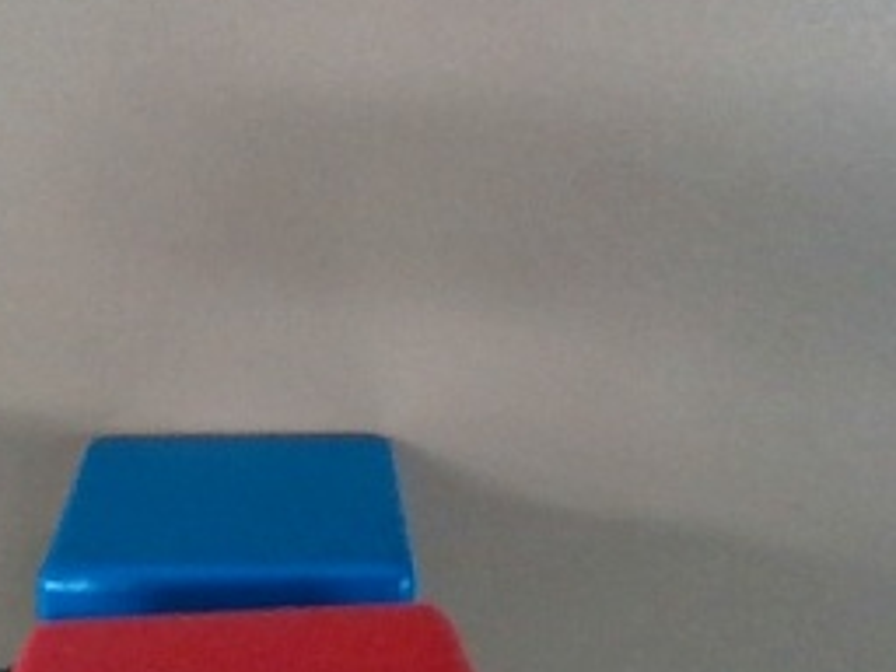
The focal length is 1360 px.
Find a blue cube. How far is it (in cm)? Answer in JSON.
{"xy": [229, 519], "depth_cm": 19.0}
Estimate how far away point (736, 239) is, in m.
0.215
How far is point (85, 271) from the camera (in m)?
0.211
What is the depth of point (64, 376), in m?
0.215
